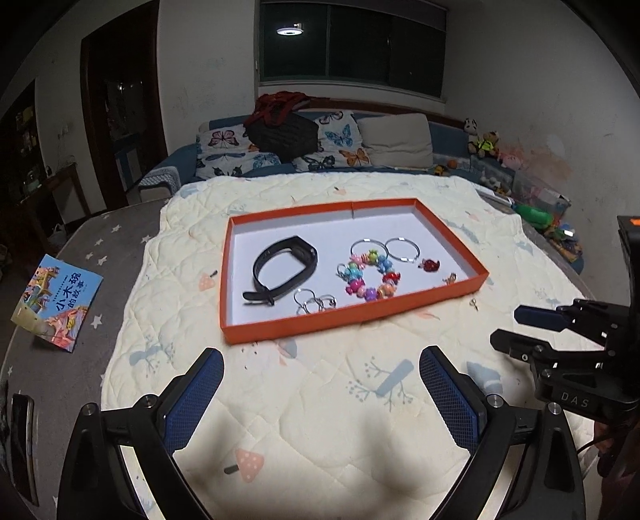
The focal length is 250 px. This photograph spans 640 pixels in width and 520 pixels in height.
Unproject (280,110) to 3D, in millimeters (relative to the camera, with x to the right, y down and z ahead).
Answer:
(-285, -1196, 1448)

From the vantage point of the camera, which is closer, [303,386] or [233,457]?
[233,457]

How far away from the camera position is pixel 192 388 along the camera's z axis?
3.09 inches

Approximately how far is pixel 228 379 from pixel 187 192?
1.261ft

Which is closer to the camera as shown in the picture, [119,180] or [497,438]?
[497,438]

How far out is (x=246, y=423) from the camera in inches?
6.34

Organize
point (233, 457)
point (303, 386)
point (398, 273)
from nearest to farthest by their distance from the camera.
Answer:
point (233, 457)
point (303, 386)
point (398, 273)

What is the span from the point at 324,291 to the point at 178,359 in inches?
6.59

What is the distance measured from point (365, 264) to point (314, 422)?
19.2 cm

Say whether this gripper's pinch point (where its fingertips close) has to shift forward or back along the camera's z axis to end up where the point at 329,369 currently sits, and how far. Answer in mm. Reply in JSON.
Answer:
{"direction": "forward", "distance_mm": 70}

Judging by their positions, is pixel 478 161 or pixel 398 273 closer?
pixel 398 273

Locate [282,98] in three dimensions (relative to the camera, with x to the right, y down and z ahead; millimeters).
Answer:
(-297, -1406, 1543)

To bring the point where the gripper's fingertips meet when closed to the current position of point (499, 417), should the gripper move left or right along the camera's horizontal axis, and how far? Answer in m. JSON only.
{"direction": "right", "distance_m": 0.057}

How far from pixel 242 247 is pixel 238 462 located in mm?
261

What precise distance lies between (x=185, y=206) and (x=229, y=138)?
4.636 feet

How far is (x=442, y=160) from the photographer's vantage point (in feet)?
6.042

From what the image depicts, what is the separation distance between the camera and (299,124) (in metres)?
1.433

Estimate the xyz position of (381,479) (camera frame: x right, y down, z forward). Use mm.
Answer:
(44, 144, 127)

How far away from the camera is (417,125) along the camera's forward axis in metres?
1.604

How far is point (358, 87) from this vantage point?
1934 millimetres

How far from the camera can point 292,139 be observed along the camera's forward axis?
4.753 ft

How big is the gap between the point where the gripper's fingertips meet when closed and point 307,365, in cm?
8.4

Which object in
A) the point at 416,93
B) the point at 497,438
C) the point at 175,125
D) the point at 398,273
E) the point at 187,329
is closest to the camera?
the point at 497,438

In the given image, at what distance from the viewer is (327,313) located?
0.696ft

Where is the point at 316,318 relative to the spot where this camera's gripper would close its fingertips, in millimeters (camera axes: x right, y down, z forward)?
(-3, 1, 83)

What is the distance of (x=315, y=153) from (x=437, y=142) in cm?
115.4

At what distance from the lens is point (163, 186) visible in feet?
3.333
